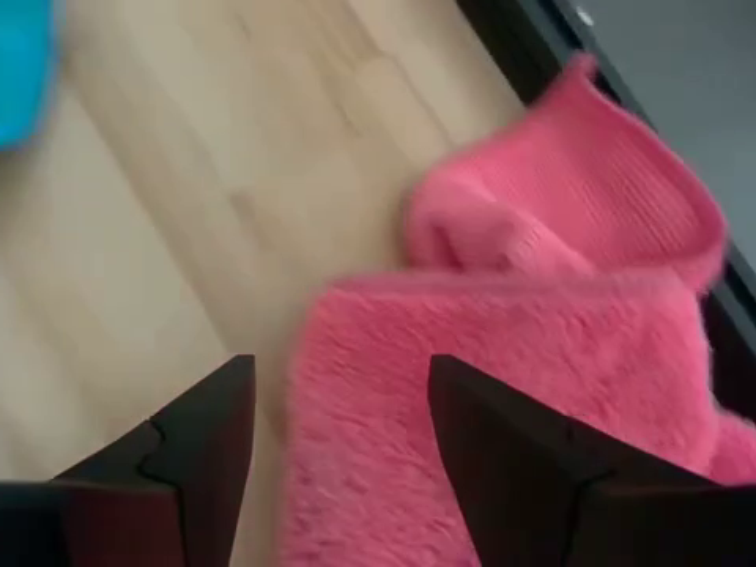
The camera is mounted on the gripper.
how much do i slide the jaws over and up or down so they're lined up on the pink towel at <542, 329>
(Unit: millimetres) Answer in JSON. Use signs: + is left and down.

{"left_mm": -48, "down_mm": -2}

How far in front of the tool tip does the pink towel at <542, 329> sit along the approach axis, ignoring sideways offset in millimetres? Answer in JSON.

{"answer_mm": 18}

